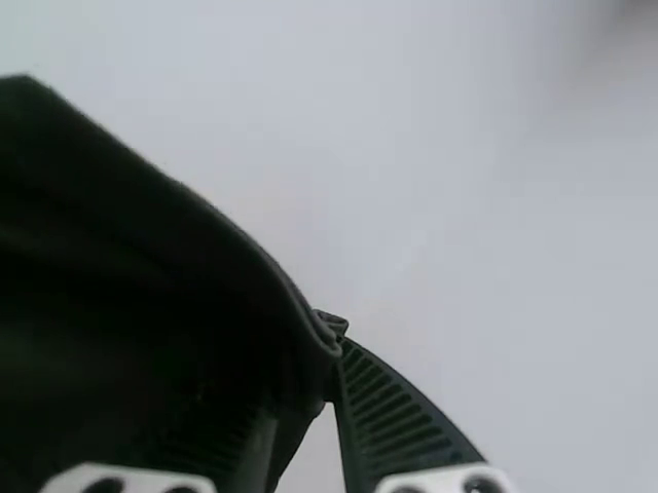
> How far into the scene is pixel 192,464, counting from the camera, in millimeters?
roughly 79 mm
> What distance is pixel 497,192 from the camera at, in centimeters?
roughly 67.7 cm
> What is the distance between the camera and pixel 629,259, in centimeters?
roughly 55.0 cm
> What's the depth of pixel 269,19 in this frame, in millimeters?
roughly 467 mm
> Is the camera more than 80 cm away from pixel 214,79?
no
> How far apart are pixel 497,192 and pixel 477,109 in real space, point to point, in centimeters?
roughly 12.4 cm
